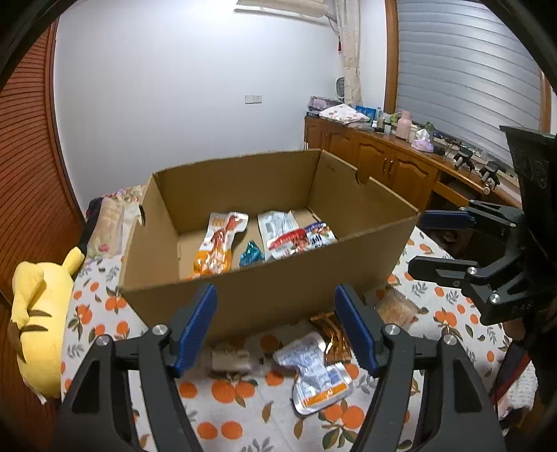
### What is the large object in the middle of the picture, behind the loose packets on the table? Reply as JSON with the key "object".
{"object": "open cardboard box"}

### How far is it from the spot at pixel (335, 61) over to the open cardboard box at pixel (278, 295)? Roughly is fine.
102 in

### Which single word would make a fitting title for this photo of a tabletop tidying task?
Packing

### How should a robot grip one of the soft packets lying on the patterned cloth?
Gently, by an edge

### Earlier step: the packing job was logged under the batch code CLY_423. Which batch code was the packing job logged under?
CLY_423

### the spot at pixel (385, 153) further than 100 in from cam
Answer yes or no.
no

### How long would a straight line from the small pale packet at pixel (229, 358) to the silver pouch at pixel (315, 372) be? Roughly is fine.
3 in

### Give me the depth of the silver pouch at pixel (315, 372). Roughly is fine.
7 in

